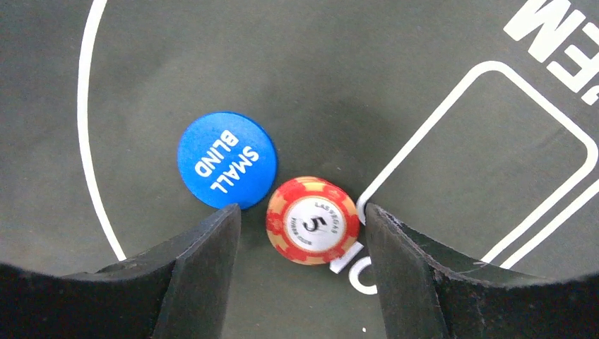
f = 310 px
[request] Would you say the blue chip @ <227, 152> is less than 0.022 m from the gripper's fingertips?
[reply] No.
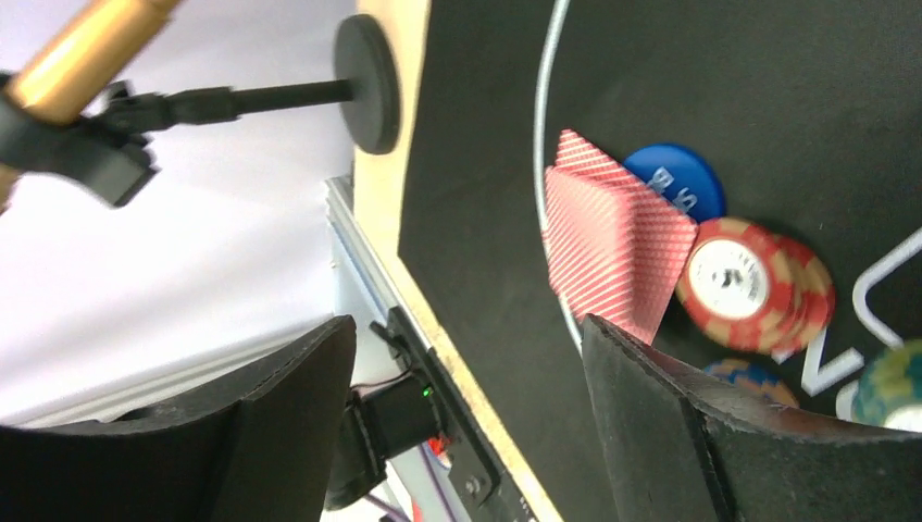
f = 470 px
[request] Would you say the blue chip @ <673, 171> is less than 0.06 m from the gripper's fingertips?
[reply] No.
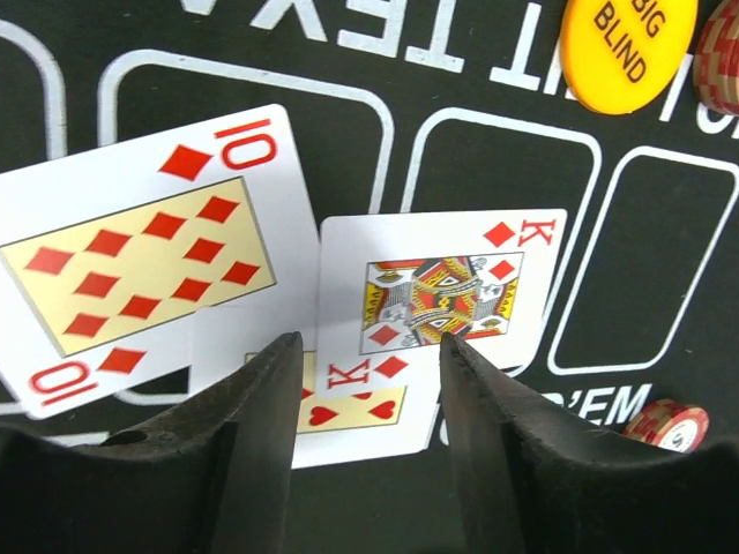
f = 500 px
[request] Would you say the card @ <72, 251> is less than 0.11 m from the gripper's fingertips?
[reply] Yes.
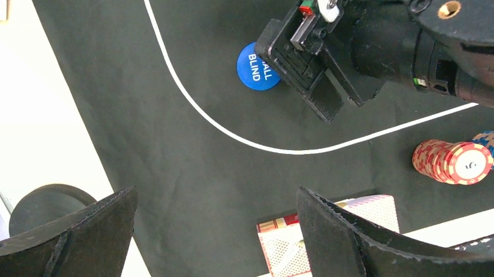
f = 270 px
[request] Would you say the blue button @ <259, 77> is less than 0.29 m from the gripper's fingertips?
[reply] Yes.
